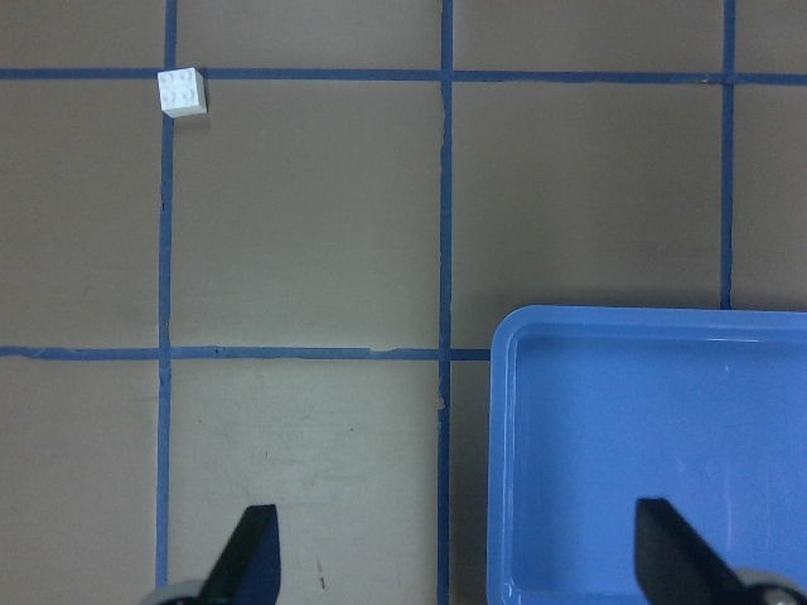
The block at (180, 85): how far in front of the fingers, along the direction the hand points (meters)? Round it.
0.34m forward.
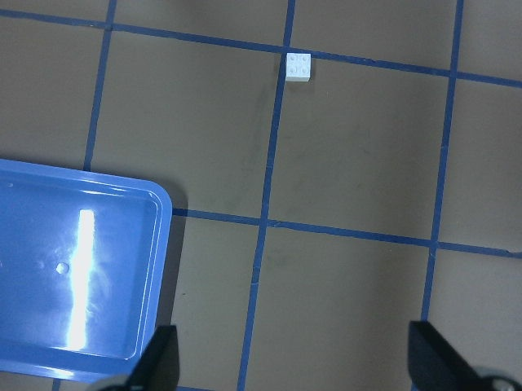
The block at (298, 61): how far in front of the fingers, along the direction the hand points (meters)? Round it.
0.37m forward.
